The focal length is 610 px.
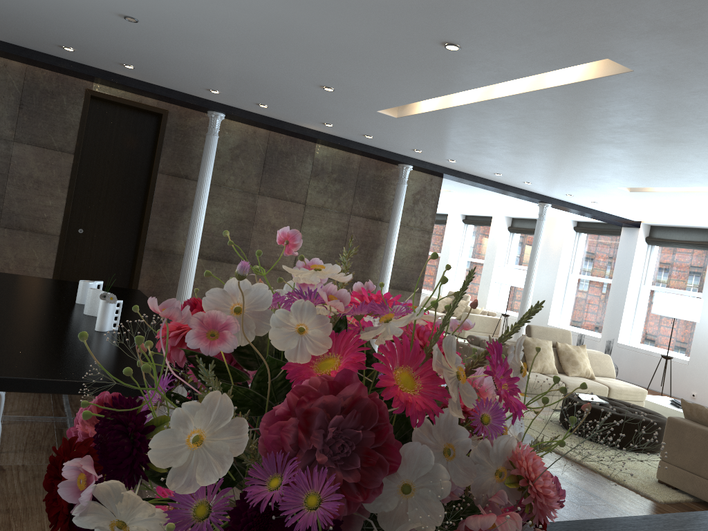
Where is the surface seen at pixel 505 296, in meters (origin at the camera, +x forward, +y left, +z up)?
(15.03, -3.70, -0.75)

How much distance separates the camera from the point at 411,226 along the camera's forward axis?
974cm

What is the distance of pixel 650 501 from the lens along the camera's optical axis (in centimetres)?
469

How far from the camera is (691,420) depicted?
5.13 m

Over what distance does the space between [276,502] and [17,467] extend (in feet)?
11.4

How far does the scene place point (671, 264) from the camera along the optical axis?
11.4m

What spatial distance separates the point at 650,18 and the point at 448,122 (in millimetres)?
3237

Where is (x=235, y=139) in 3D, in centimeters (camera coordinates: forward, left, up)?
(828, 160, 170)

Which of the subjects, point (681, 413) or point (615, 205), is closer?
point (681, 413)

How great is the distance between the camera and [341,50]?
15.7ft

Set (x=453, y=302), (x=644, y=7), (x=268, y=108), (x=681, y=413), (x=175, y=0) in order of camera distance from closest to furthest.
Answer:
(x=453, y=302) < (x=644, y=7) < (x=175, y=0) < (x=268, y=108) < (x=681, y=413)

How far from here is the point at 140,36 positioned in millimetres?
5443

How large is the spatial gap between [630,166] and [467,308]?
6855 mm

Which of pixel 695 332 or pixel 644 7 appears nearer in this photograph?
pixel 644 7

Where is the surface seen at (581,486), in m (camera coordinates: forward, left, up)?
(4.75, -1.76, -1.71)

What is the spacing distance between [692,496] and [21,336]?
504cm

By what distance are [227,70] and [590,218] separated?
797cm

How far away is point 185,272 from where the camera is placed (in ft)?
25.8

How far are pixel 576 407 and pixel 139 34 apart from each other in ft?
18.2

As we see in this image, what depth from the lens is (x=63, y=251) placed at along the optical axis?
7654mm

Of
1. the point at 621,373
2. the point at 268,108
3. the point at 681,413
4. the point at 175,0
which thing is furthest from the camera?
the point at 621,373

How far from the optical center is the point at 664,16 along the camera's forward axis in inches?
129

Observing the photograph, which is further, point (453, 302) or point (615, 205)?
point (615, 205)
